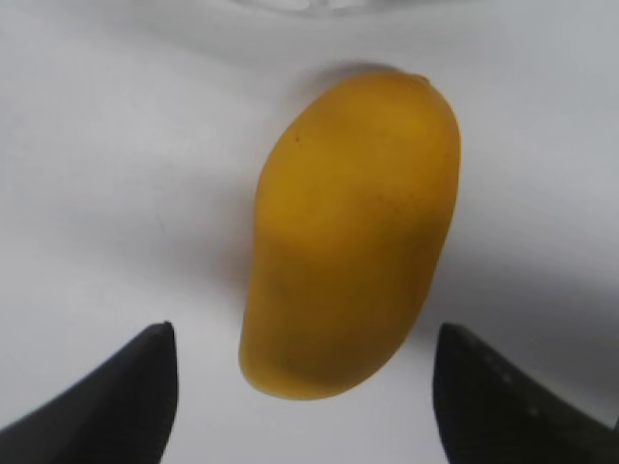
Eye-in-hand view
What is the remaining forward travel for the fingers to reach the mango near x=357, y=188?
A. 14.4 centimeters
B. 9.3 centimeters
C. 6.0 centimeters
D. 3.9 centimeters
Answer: D
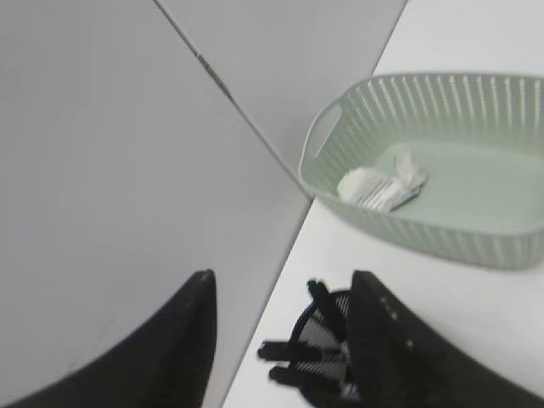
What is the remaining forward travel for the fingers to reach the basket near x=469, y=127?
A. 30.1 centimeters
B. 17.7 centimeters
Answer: A
